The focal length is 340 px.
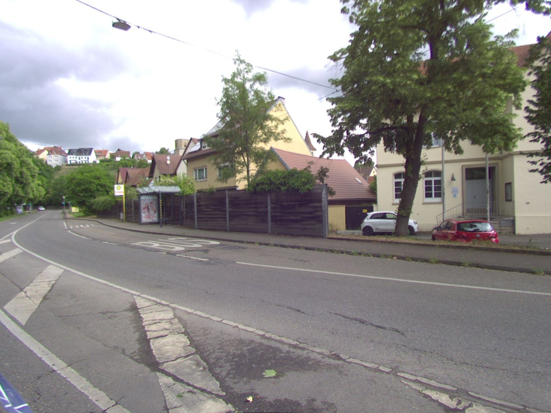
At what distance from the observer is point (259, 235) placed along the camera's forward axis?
1533 cm

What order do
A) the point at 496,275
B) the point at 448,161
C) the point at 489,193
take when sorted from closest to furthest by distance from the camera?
the point at 496,275 < the point at 489,193 < the point at 448,161

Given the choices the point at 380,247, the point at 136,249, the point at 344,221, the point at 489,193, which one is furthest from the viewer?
the point at 344,221

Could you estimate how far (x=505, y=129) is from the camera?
1273 centimetres

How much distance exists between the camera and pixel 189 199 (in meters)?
20.8

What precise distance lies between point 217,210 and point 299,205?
564 centimetres

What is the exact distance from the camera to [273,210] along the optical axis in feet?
49.9

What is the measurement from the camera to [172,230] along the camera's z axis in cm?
1992

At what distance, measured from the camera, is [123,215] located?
31.6m

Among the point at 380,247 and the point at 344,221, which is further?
the point at 344,221

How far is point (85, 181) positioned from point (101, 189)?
7.89 feet

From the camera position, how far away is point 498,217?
20.4 metres

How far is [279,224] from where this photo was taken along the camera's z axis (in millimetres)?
14945

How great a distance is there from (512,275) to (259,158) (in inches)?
503

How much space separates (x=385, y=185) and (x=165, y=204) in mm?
16248

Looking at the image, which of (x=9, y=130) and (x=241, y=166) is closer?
(x=241, y=166)

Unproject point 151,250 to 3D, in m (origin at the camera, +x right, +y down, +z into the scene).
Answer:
(-4.76, 1.63, 13.04)

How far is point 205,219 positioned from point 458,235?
12176 mm

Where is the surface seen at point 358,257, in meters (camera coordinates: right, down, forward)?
(2.30, 1.39, 9.62)

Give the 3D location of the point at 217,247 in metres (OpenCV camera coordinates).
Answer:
(-2.16, 1.49, 12.66)

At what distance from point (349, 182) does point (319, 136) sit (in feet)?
67.4

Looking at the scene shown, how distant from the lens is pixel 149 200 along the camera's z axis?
2617cm

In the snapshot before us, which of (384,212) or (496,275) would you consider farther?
(384,212)
